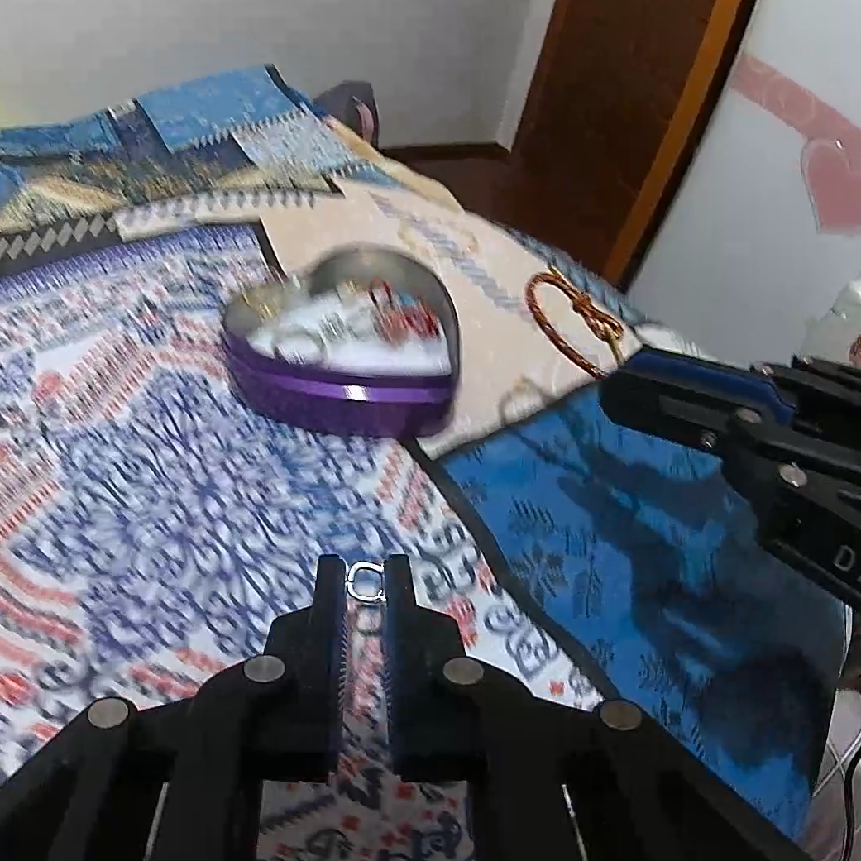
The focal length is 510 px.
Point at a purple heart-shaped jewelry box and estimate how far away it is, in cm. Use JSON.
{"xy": [313, 398], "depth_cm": 18.5}
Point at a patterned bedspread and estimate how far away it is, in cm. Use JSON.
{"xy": [27, 505], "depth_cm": 15.4}
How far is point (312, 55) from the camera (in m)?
1.207
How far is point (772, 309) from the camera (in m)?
0.813
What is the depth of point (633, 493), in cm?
18.3
